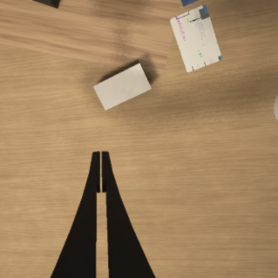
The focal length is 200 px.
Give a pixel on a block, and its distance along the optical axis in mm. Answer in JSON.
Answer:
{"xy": [122, 86], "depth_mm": 295}

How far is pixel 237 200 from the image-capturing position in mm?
414

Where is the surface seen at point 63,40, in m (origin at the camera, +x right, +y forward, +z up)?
(-0.124, 0.292, 0.161)

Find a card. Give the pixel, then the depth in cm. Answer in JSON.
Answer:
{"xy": [196, 38], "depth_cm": 30.5}

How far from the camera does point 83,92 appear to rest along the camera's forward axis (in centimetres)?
32.7

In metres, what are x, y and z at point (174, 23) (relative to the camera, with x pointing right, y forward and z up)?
(0.052, 0.295, 0.175)

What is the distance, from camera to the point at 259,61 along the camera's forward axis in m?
0.33

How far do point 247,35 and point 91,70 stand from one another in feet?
0.79

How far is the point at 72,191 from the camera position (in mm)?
398

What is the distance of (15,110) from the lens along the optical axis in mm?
331

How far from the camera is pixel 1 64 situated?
29.9 centimetres

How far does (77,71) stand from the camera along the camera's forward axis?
0.31m

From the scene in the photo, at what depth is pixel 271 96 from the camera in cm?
34.6
